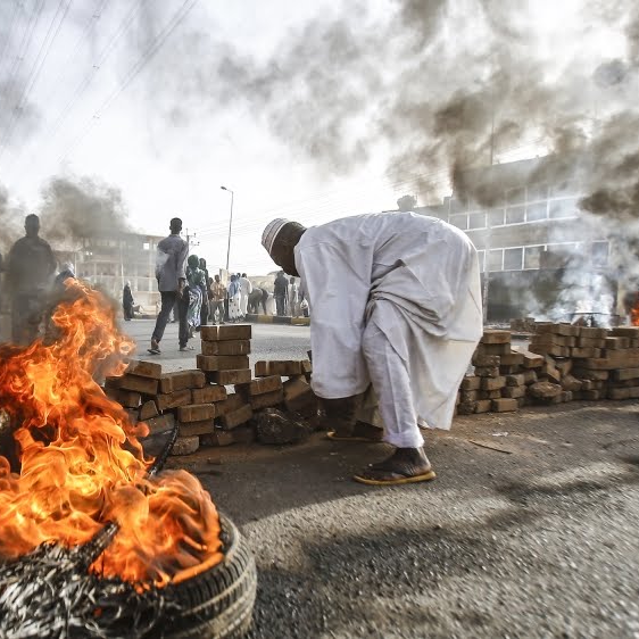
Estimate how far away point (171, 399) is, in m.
3.603
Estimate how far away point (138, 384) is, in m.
3.543
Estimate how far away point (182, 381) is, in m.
3.635
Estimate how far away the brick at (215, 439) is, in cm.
384.6
